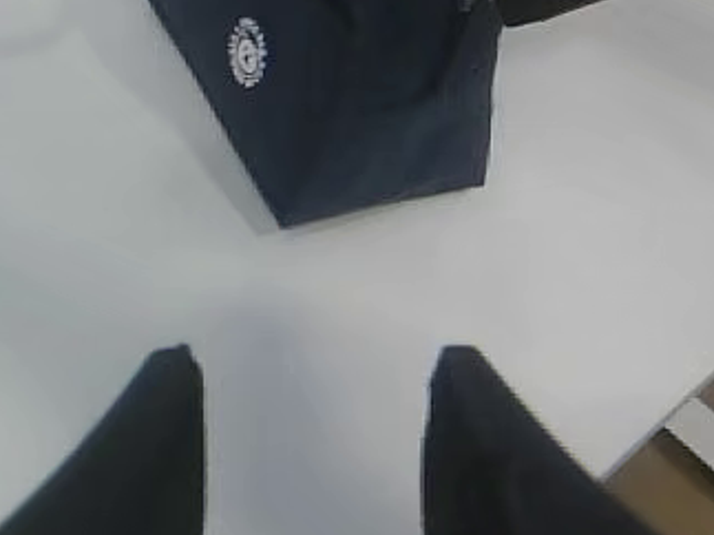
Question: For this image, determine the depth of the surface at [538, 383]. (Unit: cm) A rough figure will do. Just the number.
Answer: 52

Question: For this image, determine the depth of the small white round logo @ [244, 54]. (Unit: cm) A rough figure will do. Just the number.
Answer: 53

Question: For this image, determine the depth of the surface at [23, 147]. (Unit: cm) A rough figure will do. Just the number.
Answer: 57

